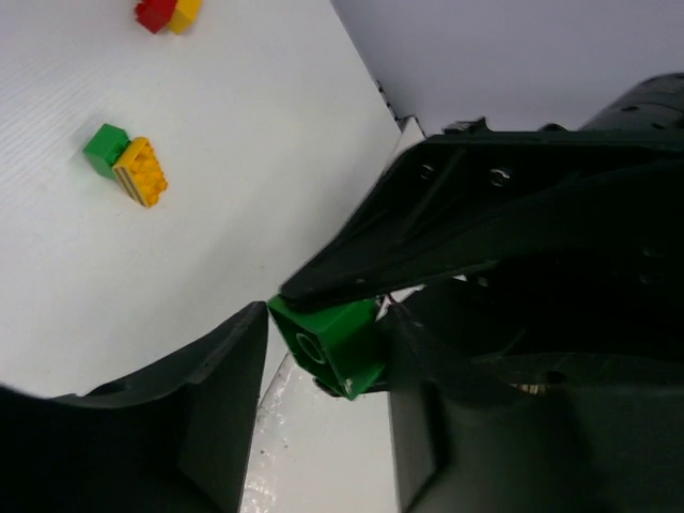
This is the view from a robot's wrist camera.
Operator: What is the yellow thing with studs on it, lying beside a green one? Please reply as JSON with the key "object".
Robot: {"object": "toy building brick"}
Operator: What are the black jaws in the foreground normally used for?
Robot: Gripping and picking up objects
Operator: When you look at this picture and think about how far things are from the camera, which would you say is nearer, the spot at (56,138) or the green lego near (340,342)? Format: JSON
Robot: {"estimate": "green lego near (340,342)"}
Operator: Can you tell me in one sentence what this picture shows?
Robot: Black robotic grippers are close around a green toy brick, with a few more colourful bricks lying on a white surface behind them.
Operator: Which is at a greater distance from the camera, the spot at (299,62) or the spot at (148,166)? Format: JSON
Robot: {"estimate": "spot at (299,62)"}
